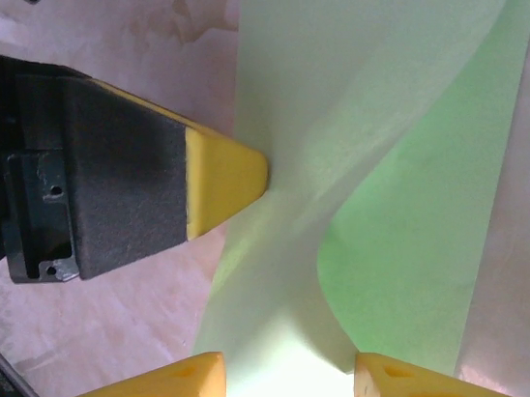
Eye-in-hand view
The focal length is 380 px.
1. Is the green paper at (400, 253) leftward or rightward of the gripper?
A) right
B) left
A
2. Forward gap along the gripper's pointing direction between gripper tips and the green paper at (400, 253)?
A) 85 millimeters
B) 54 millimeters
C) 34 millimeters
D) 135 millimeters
C
